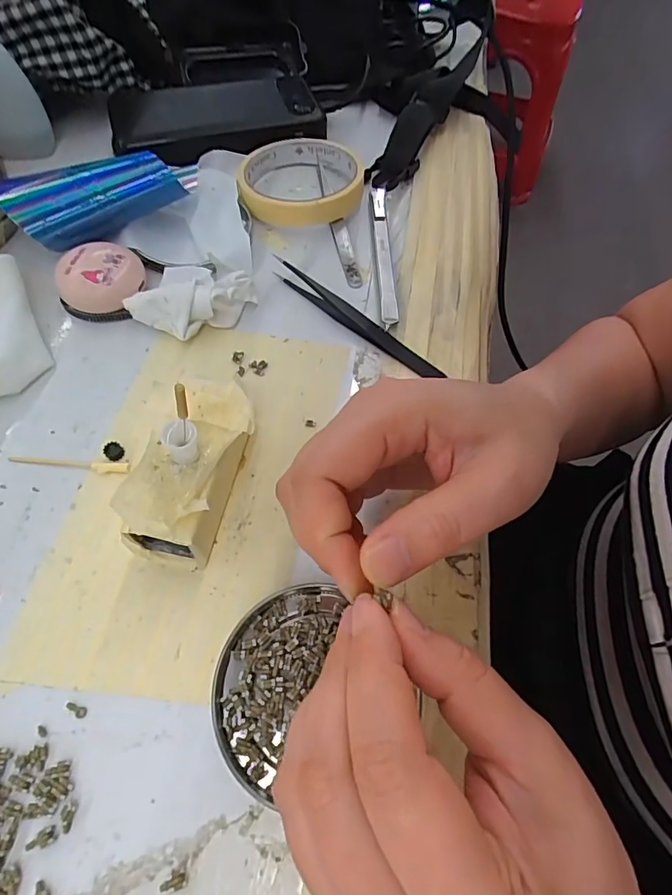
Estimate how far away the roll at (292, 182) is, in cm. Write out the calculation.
Edge pixels: (237, 182), (363, 182)
Actual size ≈ 9.0 cm
Apparent size = 363 - 237 = 126 px
Focal length ≈ 470 px
Depth = focal length × actual size / apparent size = 470 × 9.0 / 126 = 33.6 cm
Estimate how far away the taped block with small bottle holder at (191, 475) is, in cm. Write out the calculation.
Edge pixels: (234, 383), (169, 566)
Actual size ≈ 8.8 cm
Apparent size = √((234 - 169)² + (566 - 383)²) = 194 px
Depth = focal length × actual size / apparent size = 470 × 8.8 / 194 = 21.3 cm
